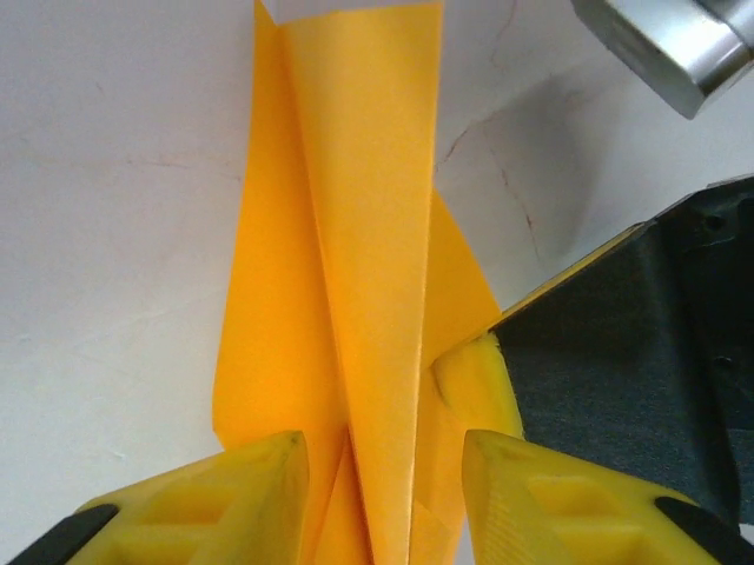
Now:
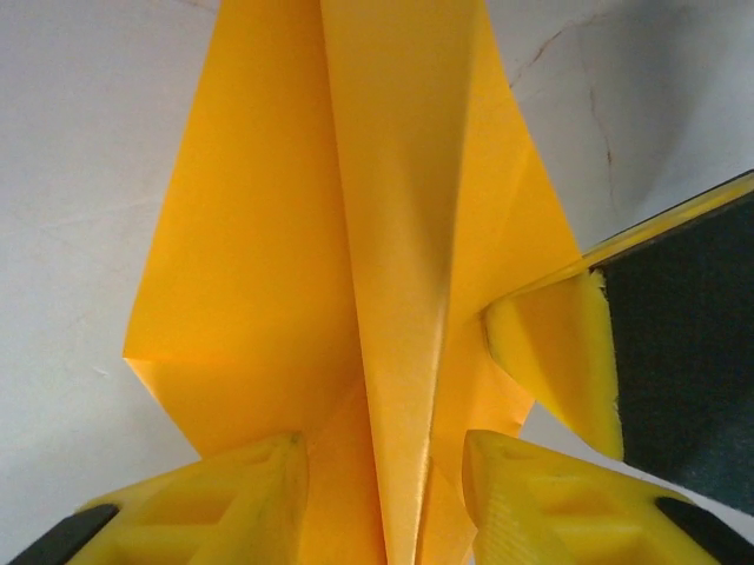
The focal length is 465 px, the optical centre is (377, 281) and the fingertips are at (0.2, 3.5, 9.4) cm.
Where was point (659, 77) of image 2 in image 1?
[561, 149]
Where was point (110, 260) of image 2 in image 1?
[119, 366]
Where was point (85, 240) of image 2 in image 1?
[100, 353]
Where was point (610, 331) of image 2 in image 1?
[508, 383]
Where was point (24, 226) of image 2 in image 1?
[54, 348]
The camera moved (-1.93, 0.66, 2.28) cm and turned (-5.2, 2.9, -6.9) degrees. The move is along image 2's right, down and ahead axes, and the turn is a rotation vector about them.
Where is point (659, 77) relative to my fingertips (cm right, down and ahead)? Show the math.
Match in image 1: (561, 149)
Lens distortion: small
Corrected for the turn = (561, 149) rotated by (5.2, -2.9, 6.9) degrees = (556, 127)
Parallax in x = 556 - 659 = -103 px
Pixels from centre = 556 - 377 = 179 px
Depth = (focal length * move right - pixels from centre * move ahead) / parallax = (465 * (-1.93) - 179 * 2.28) / (-103) = (-897.45 - 408.12) / (-103) = -1305.57 / (-103) = 12.7 cm
Right of the camera = (x - centre x) * depth / focal length = (659 - 377) * 12.7 / 465 = 7.7 cm
Down from the camera = (y - centre y) * depth / focal length = (77 - 281) * 12.7 / 465 = -5.6 cm
From the fingertips = (right, down, depth) - fingertips = (7.7, -5.6, 12.7) - (0.2, 3.5, 9.4) = (7.5, -9.1, 3.3) cm
Between the fingers? no
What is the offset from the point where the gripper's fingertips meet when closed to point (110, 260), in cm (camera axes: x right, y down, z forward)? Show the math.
Match in image 1: (119, 366)
Lens distortion: small
Corrected for the turn = (119, 366) rotated by (5.2, -2.9, 6.9) degrees = (84, 291)
Parallax in y = 291 - 260 = 31 px
Pixels from centre = 291 - 281 = 10 px
Depth = (focal length * move down - pixels from centre * move ahead) / parallax = (465 * 0.66 - 10 * 2.28) / 31 = (306.9 - 22.8) / 31 = 284.1 / 31 = 9.2 cm
Right of the camera = (x - centre x) * depth / focal length = (110 - 377) * 9.2 / 465 = -5.3 cm
Down from the camera = (y - centre y) * depth / focal length = (260 - 281) * 9.2 / 465 = -0.4 cm
From the fingertips = (right, down, depth) - fingertips = (-5.3, -0.4, 9.2) - (0.2, 3.5, 9.4) = (-5.5, -3.9, -0.2) cm
Between the fingers? no
